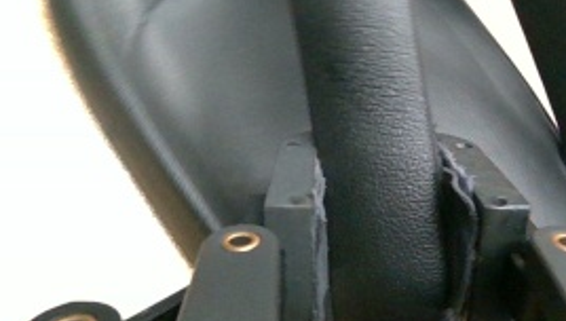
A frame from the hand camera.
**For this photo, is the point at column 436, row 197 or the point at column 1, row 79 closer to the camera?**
the point at column 436, row 197

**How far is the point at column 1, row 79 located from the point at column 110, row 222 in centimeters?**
5.0 cm

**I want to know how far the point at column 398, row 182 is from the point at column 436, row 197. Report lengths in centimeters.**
0.8 cm

